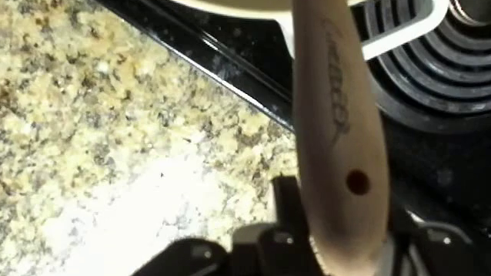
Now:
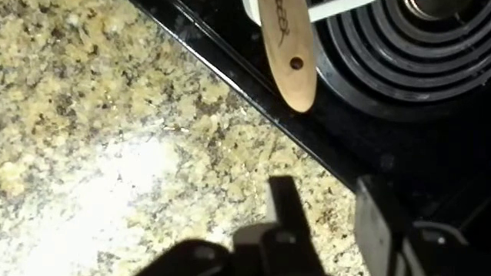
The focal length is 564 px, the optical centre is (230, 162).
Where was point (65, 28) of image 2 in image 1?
[95, 77]
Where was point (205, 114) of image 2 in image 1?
[247, 146]
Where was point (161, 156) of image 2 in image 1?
[206, 193]
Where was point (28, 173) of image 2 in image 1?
[71, 227]
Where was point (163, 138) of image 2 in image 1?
[206, 175]
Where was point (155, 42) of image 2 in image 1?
[188, 79]
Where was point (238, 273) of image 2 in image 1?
on the gripper
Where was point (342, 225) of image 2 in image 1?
hidden
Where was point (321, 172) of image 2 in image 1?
hidden
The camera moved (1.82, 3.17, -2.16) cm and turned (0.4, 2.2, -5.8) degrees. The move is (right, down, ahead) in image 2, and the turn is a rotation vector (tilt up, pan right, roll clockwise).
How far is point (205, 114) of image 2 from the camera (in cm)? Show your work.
Same point in image 1: (247, 146)
Lens distortion: small
Without the rotation = (247, 146) rotated by (-0.4, -2.2, 5.8) degrees = (227, 151)
Parallax in y = 151 - 114 = 37 px
Pixels from centre = 151 - 162 = -11 px
Depth = (focal length * move down - pixels from centre * move ahead) / parallax = (564 * 3.17 - (-11) * (-2.16)) / 37 = (1787.88 - 23.76) / 37 = 1764.12 / 37 = 47.7 cm
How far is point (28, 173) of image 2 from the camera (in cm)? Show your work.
Same point in image 1: (71, 227)
Lens distortion: small
Without the rotation = (71, 227) rotated by (-0.4, -2.2, 5.8) degrees = (41, 214)
Parallax in y = 214 - 173 = 41 px
Pixels from centre = 214 - 162 = 52 px
Depth = (focal length * move down - pixels from centre * move ahead) / parallax = (564 * 3.17 - 52 * (-2.16)) / 41 = (1787.88 - (-112.32)) / 41 = 1900.2 / 41 = 46.3 cm
